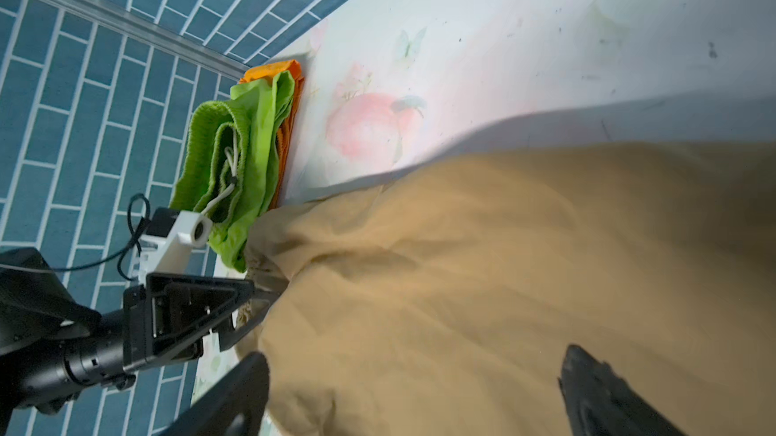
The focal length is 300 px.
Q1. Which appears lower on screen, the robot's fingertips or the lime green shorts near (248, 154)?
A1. The robot's fingertips

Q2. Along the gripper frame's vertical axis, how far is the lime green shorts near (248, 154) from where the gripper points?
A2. 6.7 cm down

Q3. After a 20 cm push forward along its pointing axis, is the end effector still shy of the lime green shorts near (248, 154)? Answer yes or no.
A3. Yes

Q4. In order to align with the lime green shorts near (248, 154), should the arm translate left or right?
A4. Left

